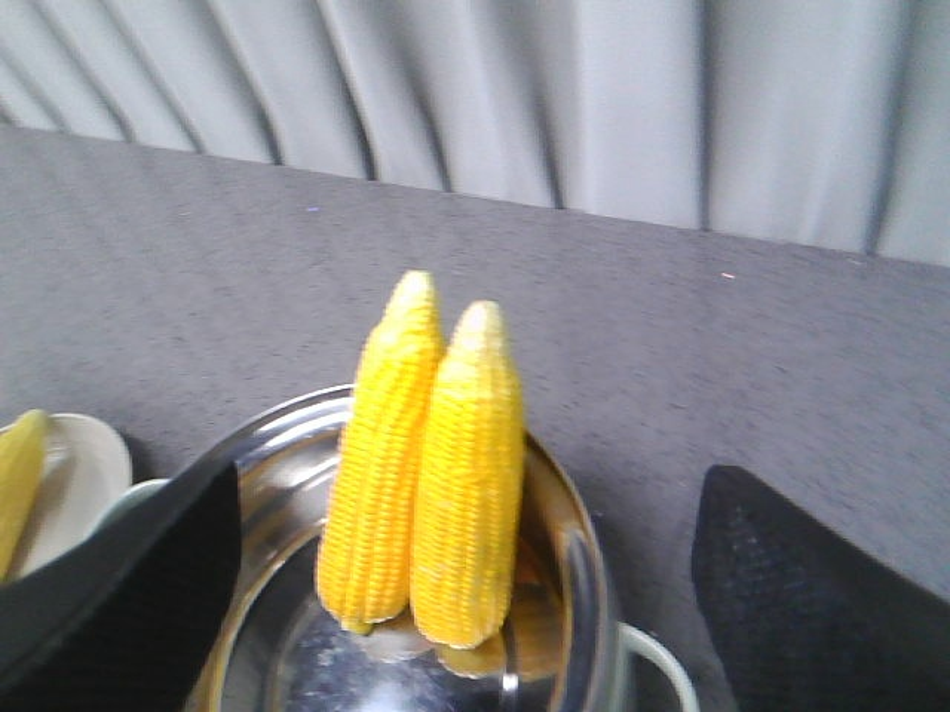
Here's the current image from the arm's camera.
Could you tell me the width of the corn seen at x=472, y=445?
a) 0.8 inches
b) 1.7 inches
b

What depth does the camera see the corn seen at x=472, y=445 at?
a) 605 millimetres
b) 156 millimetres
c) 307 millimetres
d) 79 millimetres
c

